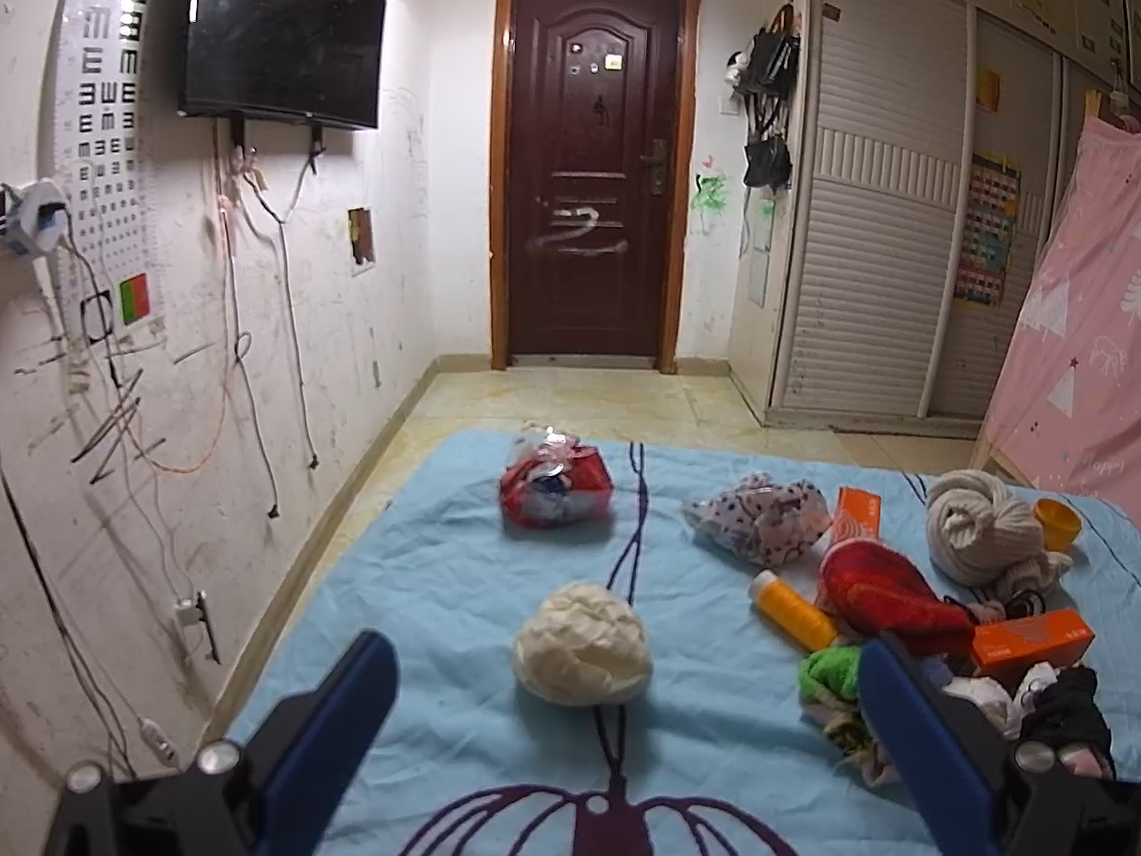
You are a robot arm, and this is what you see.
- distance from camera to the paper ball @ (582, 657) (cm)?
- About 18.7 cm.
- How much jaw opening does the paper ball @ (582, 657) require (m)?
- About 0.050 m.
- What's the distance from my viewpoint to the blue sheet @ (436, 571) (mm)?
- About 270 mm.
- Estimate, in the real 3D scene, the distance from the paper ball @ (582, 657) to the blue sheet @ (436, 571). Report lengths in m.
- About 0.117 m.
